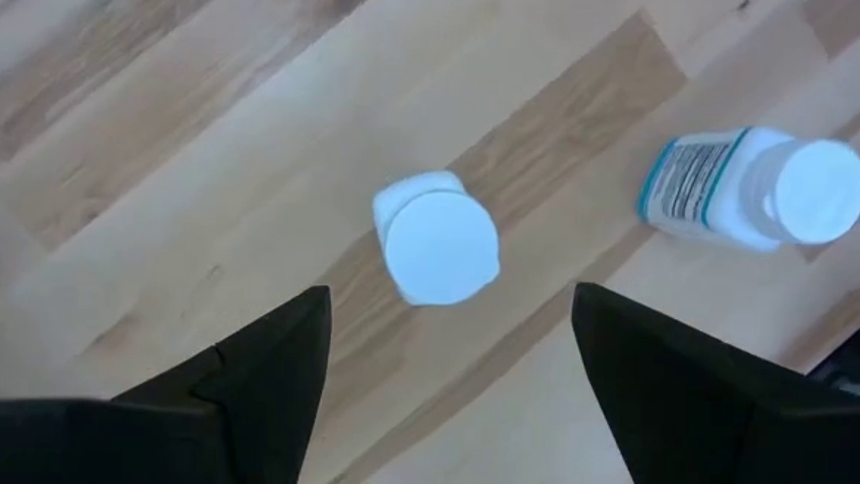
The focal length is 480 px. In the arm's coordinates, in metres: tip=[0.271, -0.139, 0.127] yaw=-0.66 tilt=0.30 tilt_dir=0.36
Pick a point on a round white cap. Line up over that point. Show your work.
Round white cap: at (441, 239)
Where the gripper would land: (414, 266)
Error right in the image: about 0.010 m
Error up in the image: about 0.009 m
Image right, in the arm's axes = (cos(yaw), sin(yaw)) = (cos(-0.66), sin(-0.66)) = (0.790, -0.613)
Image up, in the arm's axes = (-sin(yaw), cos(yaw)) = (0.613, 0.790)
Move = error right * image right + error up * image up = 0.010 * (0.790, -0.613) + 0.009 * (0.613, 0.790) = (0.013, 0.001) m
New position = tip + move = (0.271, -0.139) + (0.013, 0.001) = (0.284, -0.138) m
Distance to move = sqrt(0.013^2 + 0.001^2) = 0.013 m
Lined up to begin with (within 0.02 m)? 0.013 < 0.02, so yes
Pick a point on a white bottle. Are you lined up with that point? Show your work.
White bottle: at (754, 189)
Where the gripper would land: (414, 266)
Error right in the image: about 0.138 m
Error up in the image: about 0.025 m
Image right, in the arm's axes = (cos(yaw), sin(yaw)) = (cos(-0.66), sin(-0.66)) = (0.790, -0.613)
Image up, in the arm's axes = (-sin(yaw), cos(yaw)) = (0.613, 0.790)
Move = error right * image right + error up * image up = 0.138 * (0.790, -0.613) + 0.025 * (0.613, 0.790) = (0.124, -0.065) m
New position = tip + move = (0.271, -0.139) + (0.124, -0.065) = (0.395, -0.204) m
Distance to move = sqrt(0.124^2 + (-0.065)^2) = 0.140 m
Lined up (within 0.02 m)? 0.140 >= 0.02, so no
